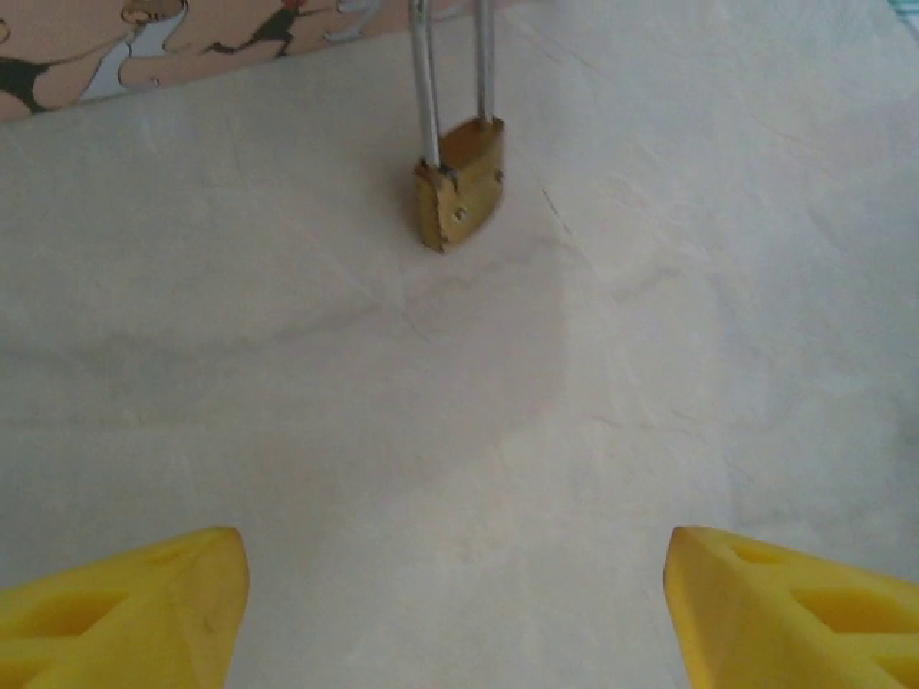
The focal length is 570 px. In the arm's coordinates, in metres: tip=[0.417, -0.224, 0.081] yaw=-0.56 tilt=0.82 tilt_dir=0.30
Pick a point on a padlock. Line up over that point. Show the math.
Padlock: at (460, 194)
Spot straight below the gripper: (322, 514)
Offset right in the image ≈ 0.026 m
Offset up in the image ≈ 0.081 m
Image right, in the arm's axes = (cos(yaw), sin(yaw)) = (cos(-0.56), sin(-0.56)) = (0.847, -0.531)
Image up, in the arm's axes = (-sin(yaw), cos(yaw)) = (0.531, 0.847)
Move = offset right * image right + offset up * image up = 0.026 * (0.847, -0.531) + 0.081 * (0.531, 0.847) = (0.065, 0.055) m
Goal = tip + move = (0.417, -0.224) + (0.065, 0.055) = (0.482, -0.169) m
Distance to move = sqrt(0.065^2 + 0.055^2) = 0.085 m
Already lined up (within 0.02 m)? 0.085 >= 0.02, so no
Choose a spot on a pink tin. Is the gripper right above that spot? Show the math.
Pink tin: at (131, 49)
Spot straight below the gripper: (322, 514)
Offset right in the image ≈ -0.050 m
Offset up in the image ≈ 0.093 m
Image right, in the arm's axes = (cos(yaw), sin(yaw)) = (cos(-0.56), sin(-0.56)) = (0.847, -0.531)
Image up, in the arm's axes = (-sin(yaw), cos(yaw)) = (0.531, 0.847)
Move = offset right * image right + offset up * image up = -0.050 * (0.847, -0.531) + 0.093 * (0.531, 0.847) = (0.007, 0.105) m
Goal = tip + move = (0.417, -0.224) + (0.007, 0.105) = (0.424, -0.119) m
Distance to move = sqrt(0.007^2 + 0.105^2) = 0.105 m
Lined up (within 0.02 m)? 0.105 >= 0.02, so no
